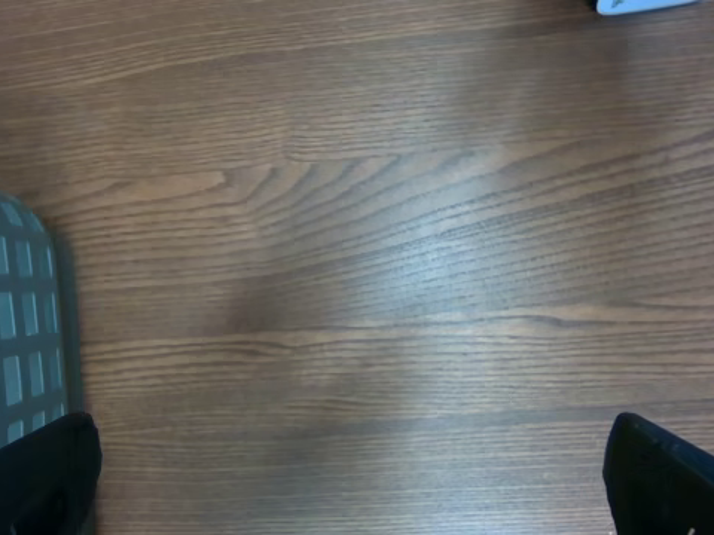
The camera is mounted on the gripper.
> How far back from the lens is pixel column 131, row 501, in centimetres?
~35.2 centimetres
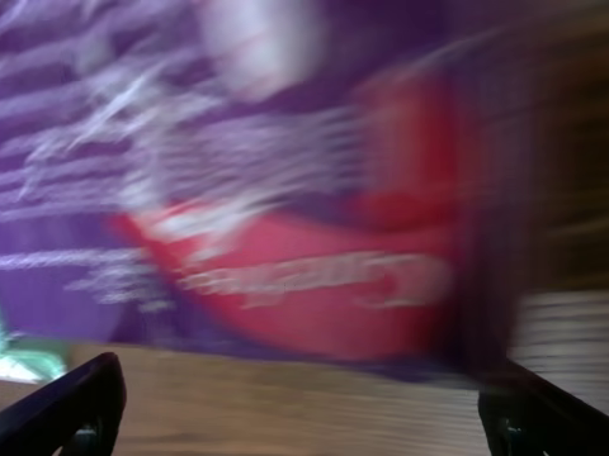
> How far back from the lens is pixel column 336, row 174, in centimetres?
~5.7 centimetres
